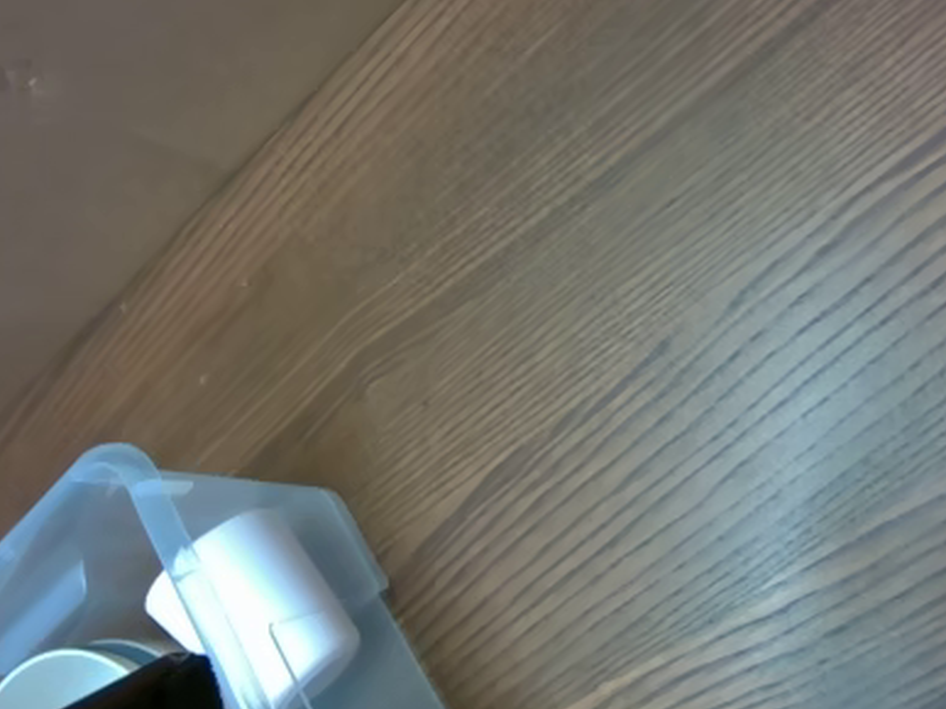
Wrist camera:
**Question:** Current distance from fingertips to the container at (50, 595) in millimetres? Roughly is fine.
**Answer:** 396 mm.

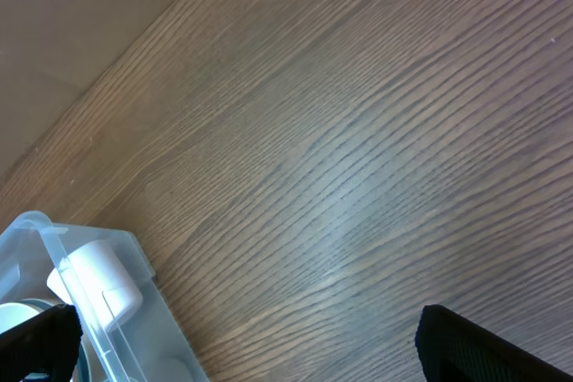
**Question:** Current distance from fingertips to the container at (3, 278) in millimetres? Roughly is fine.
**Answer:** 397 mm.

